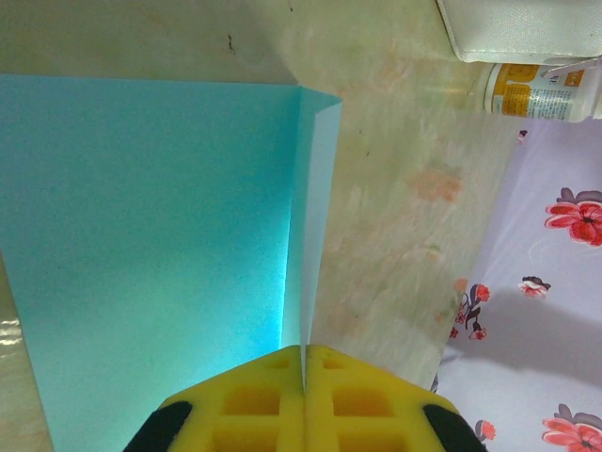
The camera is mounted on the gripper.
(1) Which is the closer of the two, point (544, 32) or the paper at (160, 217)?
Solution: the paper at (160, 217)
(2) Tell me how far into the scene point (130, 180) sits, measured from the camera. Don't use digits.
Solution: ten centimetres
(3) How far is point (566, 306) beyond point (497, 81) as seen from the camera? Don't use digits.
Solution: twenty-six centimetres
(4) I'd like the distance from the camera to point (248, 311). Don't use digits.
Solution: fifteen centimetres
